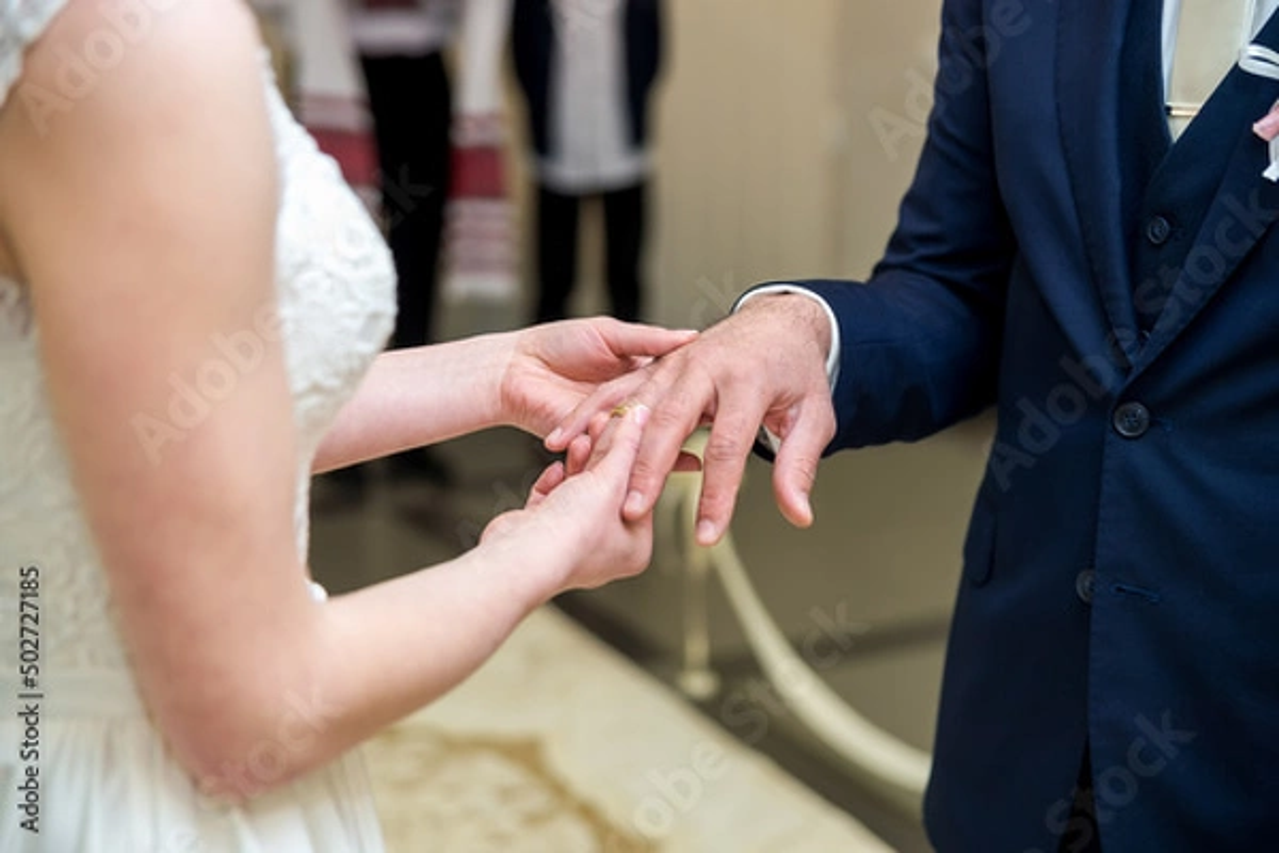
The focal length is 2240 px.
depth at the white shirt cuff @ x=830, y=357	50.5in
